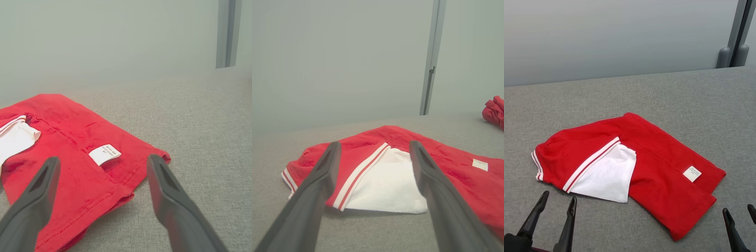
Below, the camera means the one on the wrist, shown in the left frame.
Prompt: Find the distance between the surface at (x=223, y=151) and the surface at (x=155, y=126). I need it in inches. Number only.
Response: 3.7

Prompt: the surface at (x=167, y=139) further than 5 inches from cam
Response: yep

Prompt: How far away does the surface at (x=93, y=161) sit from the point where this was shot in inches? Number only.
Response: 9.2

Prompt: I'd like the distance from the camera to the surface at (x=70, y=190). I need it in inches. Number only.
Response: 7.9

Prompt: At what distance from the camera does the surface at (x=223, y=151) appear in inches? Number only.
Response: 9.8

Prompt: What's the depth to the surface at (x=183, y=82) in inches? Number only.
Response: 17.6

